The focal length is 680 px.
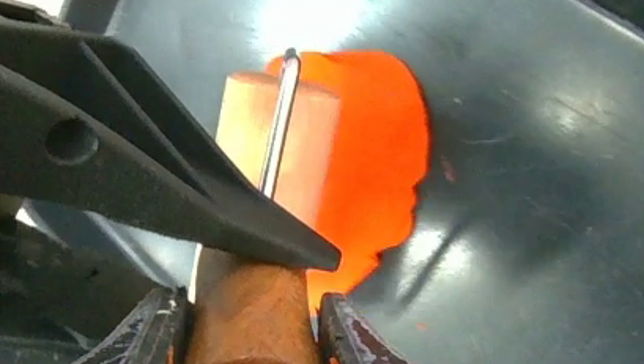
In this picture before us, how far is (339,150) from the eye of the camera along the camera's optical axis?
0.278 metres

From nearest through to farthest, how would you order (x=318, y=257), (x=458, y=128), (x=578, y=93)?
(x=318, y=257) → (x=578, y=93) → (x=458, y=128)

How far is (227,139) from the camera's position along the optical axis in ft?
0.641

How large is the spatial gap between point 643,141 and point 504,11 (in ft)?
0.217

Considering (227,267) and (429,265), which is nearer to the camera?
(227,267)

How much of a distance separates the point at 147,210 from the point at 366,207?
6.18 inches

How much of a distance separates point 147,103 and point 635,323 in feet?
0.584

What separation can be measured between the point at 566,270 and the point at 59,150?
0.626ft

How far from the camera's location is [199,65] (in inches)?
12.72

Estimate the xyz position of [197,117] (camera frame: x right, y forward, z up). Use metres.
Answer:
(-0.060, 0.325, 0.031)

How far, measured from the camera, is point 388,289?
27.9cm

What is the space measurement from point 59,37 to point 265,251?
0.204ft

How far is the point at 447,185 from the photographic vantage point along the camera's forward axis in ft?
0.872

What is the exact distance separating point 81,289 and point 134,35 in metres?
0.218

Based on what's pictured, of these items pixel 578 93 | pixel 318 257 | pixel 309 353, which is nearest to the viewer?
pixel 309 353

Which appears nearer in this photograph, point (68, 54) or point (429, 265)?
point (68, 54)

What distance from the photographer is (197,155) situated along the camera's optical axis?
163 mm

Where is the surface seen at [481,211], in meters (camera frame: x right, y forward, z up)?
(0.059, 0.260, -0.012)

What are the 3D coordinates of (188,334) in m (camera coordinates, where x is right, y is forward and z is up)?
(-0.026, 0.131, -0.030)

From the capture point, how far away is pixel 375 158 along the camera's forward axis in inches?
10.79

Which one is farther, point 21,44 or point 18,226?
point 18,226

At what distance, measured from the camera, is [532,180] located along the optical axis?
251mm

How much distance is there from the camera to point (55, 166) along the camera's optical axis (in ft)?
0.359
